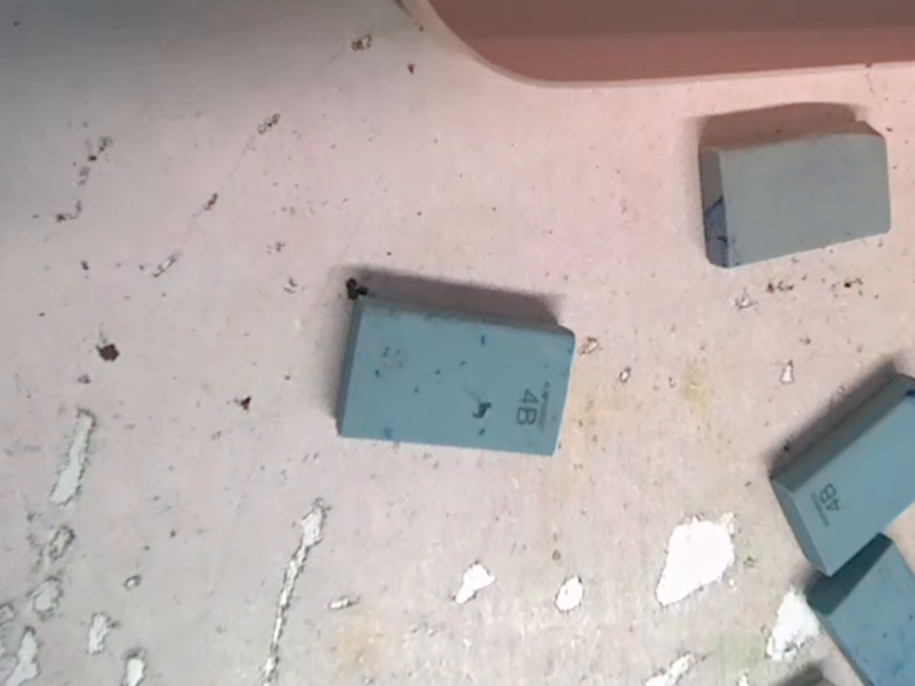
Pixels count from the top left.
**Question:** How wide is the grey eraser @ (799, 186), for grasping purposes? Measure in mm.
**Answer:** 23

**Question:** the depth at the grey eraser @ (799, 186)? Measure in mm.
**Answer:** 208

